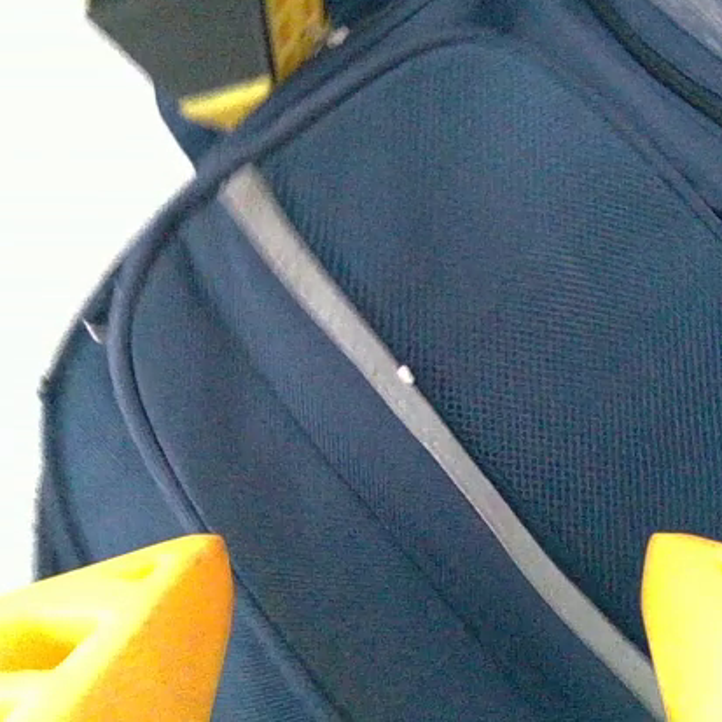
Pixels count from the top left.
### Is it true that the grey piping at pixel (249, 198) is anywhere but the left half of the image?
No.

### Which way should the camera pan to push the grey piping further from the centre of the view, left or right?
Right.

